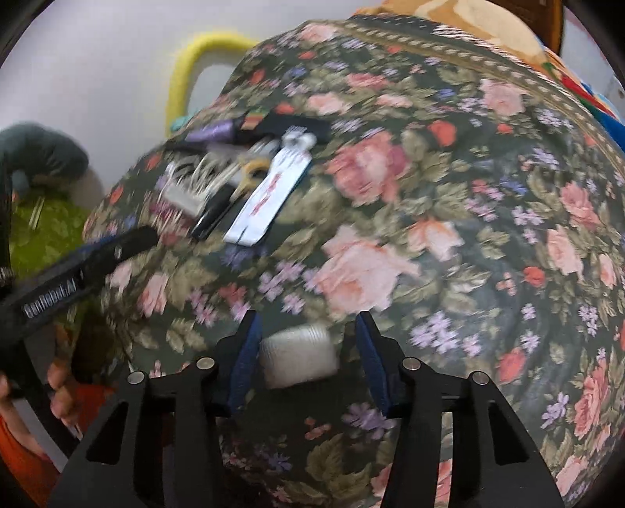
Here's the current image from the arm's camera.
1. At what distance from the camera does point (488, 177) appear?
14.4 centimeters
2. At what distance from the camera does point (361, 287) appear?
14.2 centimeters
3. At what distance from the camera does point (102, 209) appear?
24.0 centimeters
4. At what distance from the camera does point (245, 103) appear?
22.3 centimeters
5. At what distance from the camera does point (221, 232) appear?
14.9 centimeters
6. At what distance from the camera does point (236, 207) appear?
16.1 centimeters
